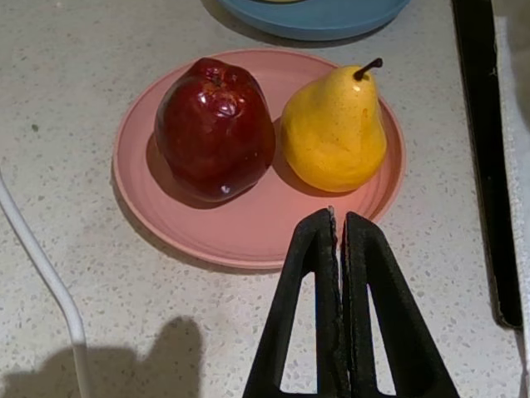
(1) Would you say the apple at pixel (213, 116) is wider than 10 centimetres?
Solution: no
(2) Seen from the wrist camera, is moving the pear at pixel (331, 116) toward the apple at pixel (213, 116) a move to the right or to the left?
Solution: left
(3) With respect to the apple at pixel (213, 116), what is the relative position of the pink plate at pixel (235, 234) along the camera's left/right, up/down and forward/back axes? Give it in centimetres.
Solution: right 0.9 centimetres, down 6.5 centimetres, forward 3.5 centimetres
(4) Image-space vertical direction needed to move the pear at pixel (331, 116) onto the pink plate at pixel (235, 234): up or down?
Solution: down
